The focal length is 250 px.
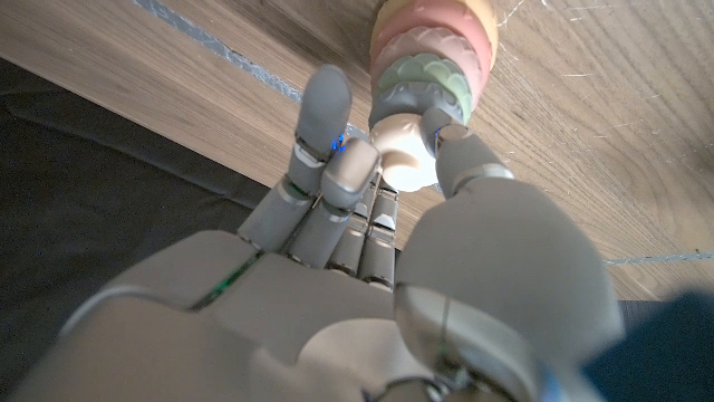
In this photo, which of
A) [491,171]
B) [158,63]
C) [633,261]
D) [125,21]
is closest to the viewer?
[491,171]

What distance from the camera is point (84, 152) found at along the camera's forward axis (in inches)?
14.19

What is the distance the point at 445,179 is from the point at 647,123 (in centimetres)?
23.9

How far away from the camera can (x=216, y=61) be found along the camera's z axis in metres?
0.256

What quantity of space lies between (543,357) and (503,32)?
7.90 inches

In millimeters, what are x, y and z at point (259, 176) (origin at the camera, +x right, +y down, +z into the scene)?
(-185, -55, 454)

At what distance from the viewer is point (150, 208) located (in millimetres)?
379

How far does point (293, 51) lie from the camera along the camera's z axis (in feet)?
0.738

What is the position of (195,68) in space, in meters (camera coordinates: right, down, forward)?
(-0.180, -0.142, 0.271)

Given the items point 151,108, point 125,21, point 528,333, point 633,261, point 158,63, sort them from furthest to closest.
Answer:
1. point 633,261
2. point 151,108
3. point 158,63
4. point 125,21
5. point 528,333

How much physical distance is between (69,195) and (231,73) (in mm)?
295

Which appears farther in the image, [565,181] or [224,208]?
[224,208]

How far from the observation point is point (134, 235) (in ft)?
1.186

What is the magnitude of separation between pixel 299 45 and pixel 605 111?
0.260 meters

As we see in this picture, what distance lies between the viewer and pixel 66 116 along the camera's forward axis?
1.184ft

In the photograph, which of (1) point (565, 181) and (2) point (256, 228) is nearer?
(2) point (256, 228)

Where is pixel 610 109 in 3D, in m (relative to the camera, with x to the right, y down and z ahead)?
(0.201, -0.074, 0.201)

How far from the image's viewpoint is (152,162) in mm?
397

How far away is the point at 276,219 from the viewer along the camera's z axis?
0.090 m

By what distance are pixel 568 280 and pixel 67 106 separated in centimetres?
58.4

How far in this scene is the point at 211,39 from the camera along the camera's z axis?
0.235 meters

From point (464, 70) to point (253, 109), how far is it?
252mm

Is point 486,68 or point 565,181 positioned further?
point 565,181
